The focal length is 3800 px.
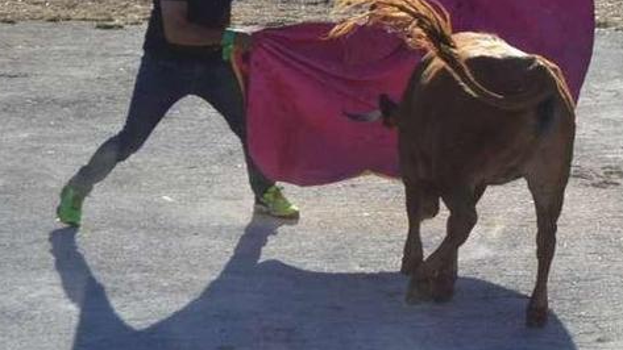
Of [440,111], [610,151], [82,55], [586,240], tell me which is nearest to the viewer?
[440,111]

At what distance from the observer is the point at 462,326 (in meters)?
14.8

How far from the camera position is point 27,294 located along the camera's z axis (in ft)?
50.9

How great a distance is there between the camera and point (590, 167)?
65.1 feet

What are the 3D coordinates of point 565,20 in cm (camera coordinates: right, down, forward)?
(117, -71, 1747)

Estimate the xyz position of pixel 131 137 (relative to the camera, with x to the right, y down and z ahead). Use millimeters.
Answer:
(-823, -171, 17360)

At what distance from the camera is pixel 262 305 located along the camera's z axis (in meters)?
15.3

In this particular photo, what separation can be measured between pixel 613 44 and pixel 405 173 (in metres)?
11.8

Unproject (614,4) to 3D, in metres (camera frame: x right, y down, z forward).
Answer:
(2.41, -1.36, 30.20)

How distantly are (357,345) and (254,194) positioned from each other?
3714mm

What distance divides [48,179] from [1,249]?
247cm

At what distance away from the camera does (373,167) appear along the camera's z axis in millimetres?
17350

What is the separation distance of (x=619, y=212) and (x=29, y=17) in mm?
11474

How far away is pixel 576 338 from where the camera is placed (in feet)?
47.8

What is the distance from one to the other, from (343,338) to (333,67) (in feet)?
10.1

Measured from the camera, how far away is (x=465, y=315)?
15129 mm

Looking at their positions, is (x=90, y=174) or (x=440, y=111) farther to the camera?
(x=90, y=174)

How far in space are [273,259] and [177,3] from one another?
1.20 m

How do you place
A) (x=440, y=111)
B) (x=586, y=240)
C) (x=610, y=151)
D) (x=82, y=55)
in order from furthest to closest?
(x=82, y=55) → (x=610, y=151) → (x=586, y=240) → (x=440, y=111)

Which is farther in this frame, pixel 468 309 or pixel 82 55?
pixel 82 55

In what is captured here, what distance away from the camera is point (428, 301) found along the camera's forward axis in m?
15.4

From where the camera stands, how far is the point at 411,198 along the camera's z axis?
50.3 feet

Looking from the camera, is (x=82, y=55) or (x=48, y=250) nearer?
(x=48, y=250)
